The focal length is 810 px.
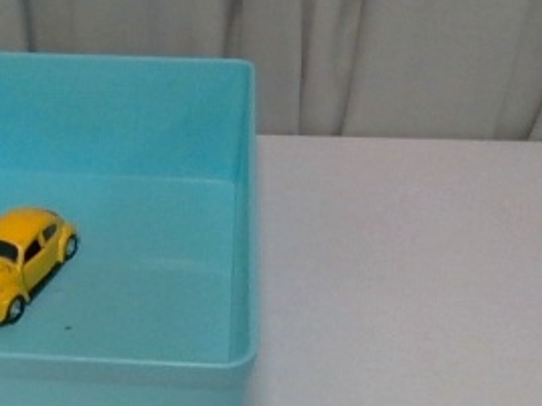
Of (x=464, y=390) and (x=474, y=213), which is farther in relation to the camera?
(x=474, y=213)

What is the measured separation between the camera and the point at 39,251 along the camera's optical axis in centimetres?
47.7

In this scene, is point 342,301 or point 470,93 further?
point 470,93

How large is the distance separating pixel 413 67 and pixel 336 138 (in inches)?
3.68

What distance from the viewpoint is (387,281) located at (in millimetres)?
551

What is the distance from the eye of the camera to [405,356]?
48.3 centimetres

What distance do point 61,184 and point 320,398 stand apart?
279 mm

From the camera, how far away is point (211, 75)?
57.2cm

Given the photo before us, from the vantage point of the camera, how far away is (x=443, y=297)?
53.9 cm

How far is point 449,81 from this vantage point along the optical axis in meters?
0.661

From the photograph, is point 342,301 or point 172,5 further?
point 172,5

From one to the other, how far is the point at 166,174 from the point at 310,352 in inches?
8.10

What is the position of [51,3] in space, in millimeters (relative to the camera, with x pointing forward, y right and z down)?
(610, -171, -156)

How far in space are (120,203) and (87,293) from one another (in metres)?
0.113

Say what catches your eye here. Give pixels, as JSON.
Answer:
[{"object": "teal bin", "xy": [140, 352]}]

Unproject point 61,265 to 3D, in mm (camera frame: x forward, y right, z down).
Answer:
(517, -137, 41)

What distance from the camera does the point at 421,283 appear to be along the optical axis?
552 mm

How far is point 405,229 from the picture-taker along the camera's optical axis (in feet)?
2.004
